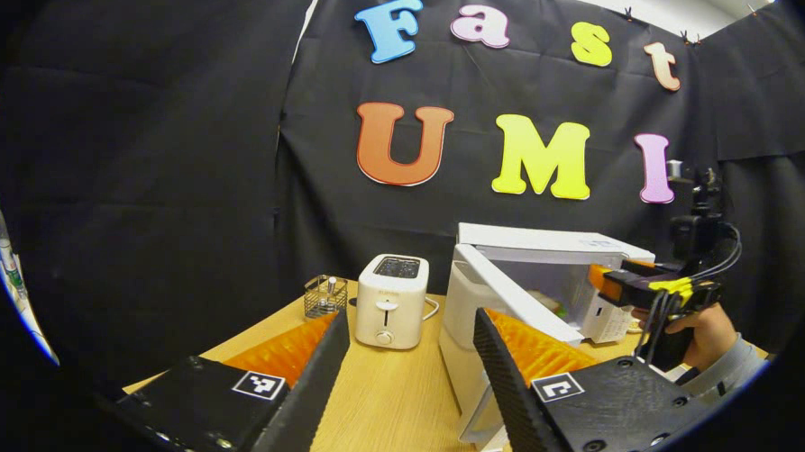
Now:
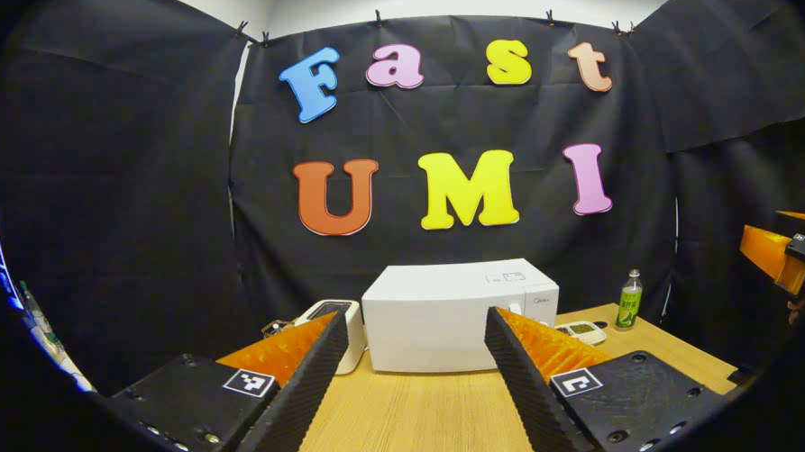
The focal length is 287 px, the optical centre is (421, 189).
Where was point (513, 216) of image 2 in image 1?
[584, 192]
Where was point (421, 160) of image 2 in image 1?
[499, 119]
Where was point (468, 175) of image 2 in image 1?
[545, 142]
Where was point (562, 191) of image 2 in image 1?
[631, 175]
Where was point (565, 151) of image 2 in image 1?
[636, 138]
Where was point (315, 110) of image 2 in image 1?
[390, 52]
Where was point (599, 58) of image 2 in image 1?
[671, 59]
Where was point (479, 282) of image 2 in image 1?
[577, 244]
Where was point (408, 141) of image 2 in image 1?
[488, 98]
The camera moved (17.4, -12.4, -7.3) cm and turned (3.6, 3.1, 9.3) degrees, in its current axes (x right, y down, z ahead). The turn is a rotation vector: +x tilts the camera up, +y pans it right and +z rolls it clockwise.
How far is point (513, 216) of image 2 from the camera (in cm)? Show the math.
In image 1: (584, 192)
Lens distortion: too large to triangulate
Depth ~ 94.3 cm
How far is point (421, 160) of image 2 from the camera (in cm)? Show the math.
In image 1: (499, 119)
Lens distortion: too large to triangulate
Depth ~ 99.9 cm
